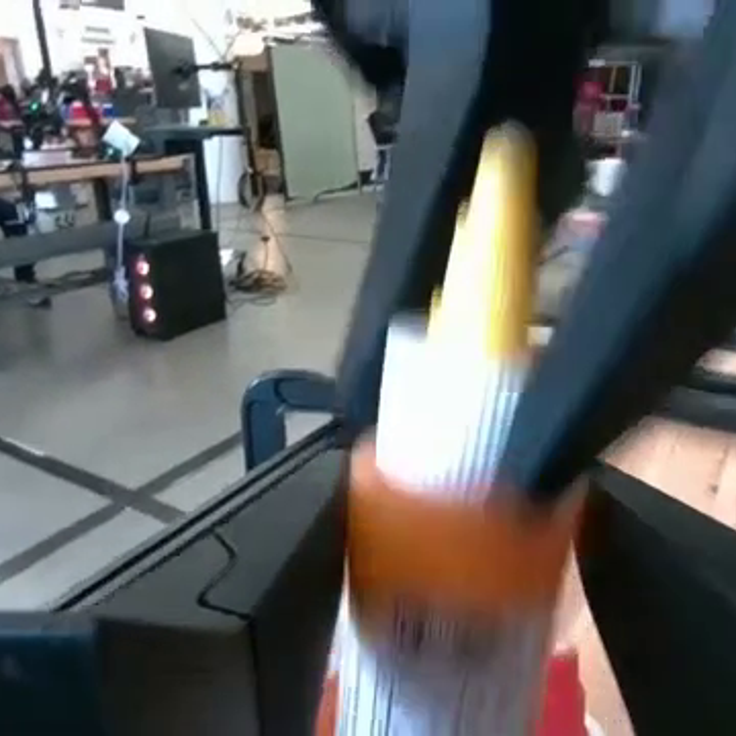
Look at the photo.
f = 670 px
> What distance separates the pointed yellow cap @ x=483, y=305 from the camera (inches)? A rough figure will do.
3 in
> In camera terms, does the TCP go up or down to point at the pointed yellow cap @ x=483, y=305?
up
